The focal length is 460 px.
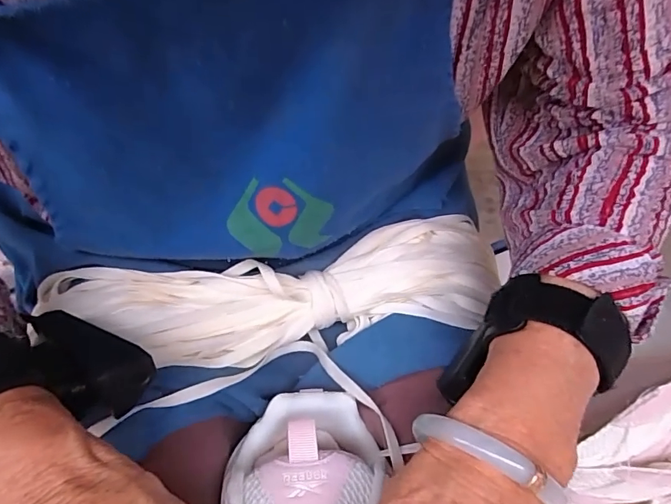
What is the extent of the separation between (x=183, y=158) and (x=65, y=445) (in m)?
0.139

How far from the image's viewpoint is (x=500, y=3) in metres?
0.209

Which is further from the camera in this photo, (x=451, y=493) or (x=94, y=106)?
(x=94, y=106)

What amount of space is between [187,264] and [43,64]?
17.2 cm

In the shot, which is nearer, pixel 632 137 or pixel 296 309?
pixel 632 137

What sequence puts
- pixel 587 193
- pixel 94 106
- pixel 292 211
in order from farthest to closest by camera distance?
pixel 292 211
pixel 587 193
pixel 94 106

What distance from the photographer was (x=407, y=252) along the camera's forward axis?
0.333 metres

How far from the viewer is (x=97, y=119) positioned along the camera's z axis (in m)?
0.207

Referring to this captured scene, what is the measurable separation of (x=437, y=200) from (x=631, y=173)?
155 mm

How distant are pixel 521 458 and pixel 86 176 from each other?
237 millimetres

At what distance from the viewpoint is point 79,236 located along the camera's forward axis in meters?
0.275

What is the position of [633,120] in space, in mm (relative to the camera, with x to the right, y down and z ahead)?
(148, -65, 227)

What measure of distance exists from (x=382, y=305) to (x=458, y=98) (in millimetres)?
143

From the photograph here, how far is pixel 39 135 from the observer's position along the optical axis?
210 mm

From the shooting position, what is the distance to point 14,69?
0.182 metres

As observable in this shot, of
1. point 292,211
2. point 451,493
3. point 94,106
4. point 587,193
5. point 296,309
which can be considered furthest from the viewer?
point 296,309

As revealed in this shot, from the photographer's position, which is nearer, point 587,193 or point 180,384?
point 587,193

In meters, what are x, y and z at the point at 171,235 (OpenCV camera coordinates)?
(-0.100, -0.010, 0.277)

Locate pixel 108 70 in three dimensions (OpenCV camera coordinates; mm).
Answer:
(-94, -75, 188)

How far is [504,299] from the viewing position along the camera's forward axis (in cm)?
22.3

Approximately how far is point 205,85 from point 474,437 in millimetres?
188

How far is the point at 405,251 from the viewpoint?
13.17 inches

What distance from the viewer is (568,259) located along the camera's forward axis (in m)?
0.210
